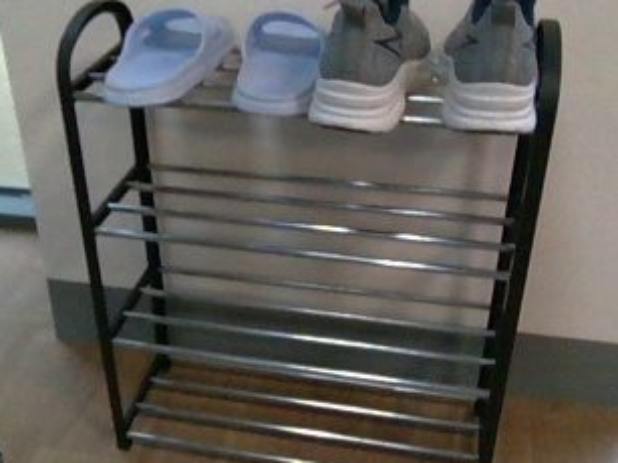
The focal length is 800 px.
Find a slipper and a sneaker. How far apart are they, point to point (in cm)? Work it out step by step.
Slipper: pixel (174, 47), depth: about 86.3 cm
Sneaker: pixel (379, 43), depth: about 74.8 cm
Offset in the image plane: about 20.8 cm
Depth offset = 86.3 - 74.8 = 11.5 cm
Distance = sqrt(offset in the image plane^2 + depth offset^2) = sqrt(20.8^2 + 11.5^2) = 23.8 cm
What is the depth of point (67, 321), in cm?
133.3
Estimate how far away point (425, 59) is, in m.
0.850
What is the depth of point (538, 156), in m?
0.764
